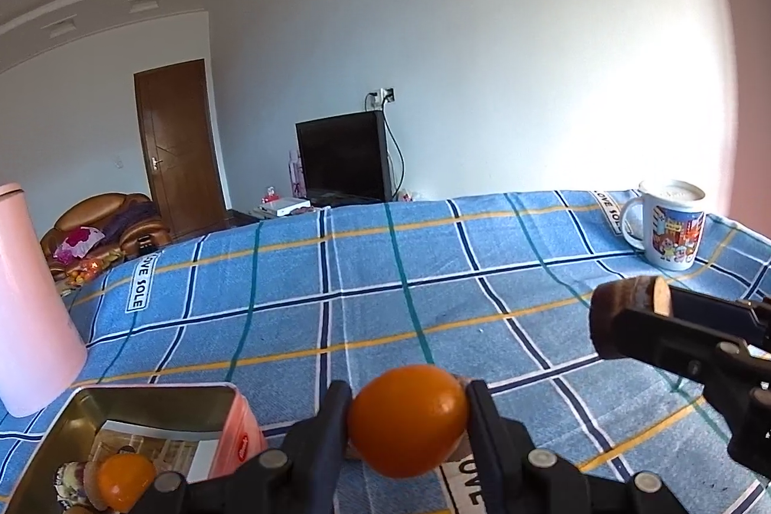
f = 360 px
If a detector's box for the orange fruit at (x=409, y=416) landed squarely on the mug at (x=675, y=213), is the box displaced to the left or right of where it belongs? right
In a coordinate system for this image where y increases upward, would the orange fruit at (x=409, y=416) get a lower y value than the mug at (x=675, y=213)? yes
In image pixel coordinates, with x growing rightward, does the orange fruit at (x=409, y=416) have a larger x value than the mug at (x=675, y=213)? no
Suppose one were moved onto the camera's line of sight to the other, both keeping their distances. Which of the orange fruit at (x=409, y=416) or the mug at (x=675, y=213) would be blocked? the mug
